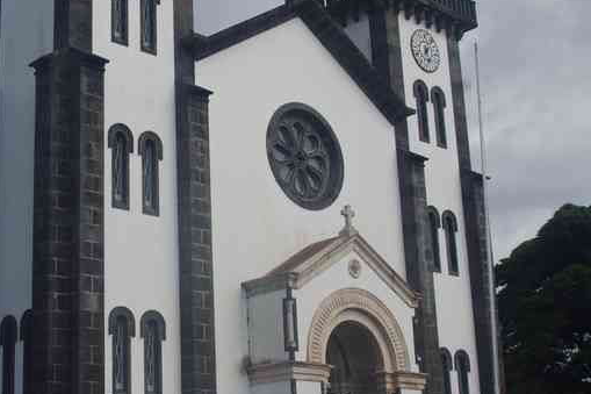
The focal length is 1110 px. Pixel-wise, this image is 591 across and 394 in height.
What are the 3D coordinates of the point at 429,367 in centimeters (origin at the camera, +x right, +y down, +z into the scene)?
(340, 437, 2893)

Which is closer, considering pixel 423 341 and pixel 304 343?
pixel 304 343

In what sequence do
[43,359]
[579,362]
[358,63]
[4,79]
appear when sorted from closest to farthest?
[43,359] → [4,79] → [358,63] → [579,362]

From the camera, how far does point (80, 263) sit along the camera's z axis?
21.6 m

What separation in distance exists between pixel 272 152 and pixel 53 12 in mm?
6468

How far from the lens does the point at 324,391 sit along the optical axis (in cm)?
2467

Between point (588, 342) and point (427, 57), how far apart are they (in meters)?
16.7

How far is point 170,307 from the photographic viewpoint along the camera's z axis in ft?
76.9

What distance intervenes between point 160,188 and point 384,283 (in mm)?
6460

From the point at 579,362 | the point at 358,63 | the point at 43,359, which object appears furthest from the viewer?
the point at 579,362

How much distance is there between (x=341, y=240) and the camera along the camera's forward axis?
86.2ft

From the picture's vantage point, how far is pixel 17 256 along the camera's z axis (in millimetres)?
23088

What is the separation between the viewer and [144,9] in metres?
25.0

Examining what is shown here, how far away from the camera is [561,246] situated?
4831 centimetres

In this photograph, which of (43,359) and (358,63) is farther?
(358,63)

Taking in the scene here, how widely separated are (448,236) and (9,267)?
45.5 feet

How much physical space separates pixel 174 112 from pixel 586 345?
83.5 ft

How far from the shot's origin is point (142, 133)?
23.9 meters

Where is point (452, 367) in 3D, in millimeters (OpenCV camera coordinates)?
(4222, 4628, 30689)

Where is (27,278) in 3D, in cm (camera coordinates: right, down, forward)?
(-555, 169, 2262)

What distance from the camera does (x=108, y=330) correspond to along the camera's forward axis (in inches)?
867

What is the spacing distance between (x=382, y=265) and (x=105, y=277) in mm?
7757

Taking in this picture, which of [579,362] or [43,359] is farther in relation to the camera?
[579,362]
